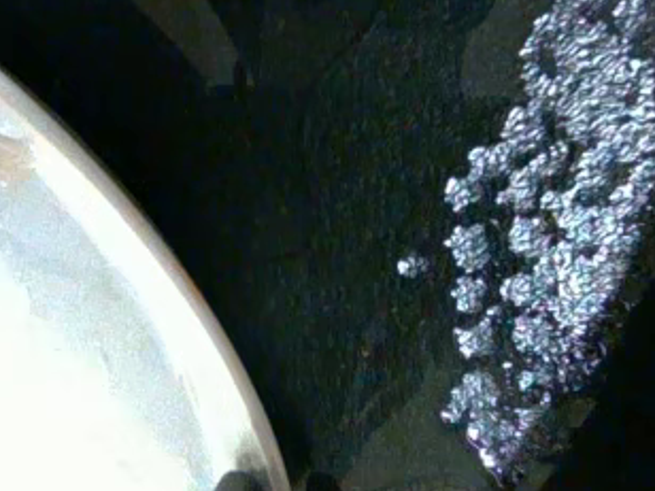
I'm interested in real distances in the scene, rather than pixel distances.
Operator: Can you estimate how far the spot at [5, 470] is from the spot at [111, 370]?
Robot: About 2.5cm.
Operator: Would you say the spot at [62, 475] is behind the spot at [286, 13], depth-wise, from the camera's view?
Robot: Yes.
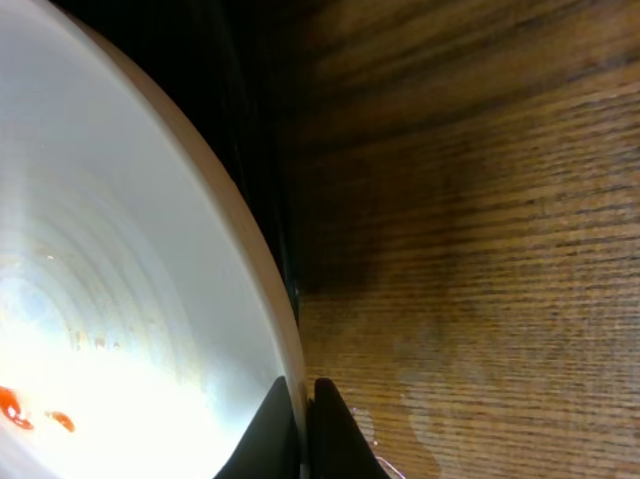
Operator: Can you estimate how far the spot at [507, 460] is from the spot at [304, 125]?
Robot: About 9.5cm.
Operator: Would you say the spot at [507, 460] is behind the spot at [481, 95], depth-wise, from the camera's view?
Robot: Yes.
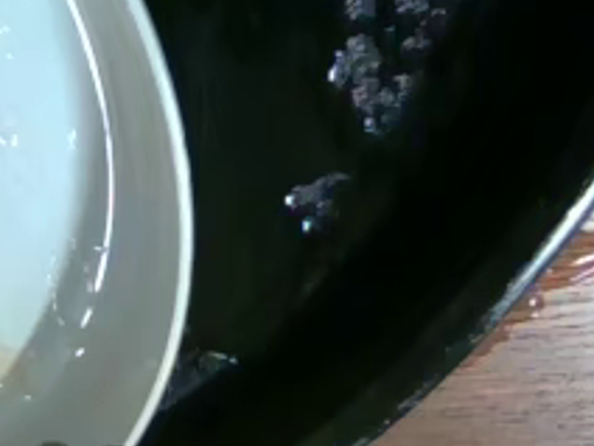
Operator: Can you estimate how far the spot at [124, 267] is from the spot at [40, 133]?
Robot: About 2.6cm.
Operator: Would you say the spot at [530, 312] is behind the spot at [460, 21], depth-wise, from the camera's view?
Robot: Yes.
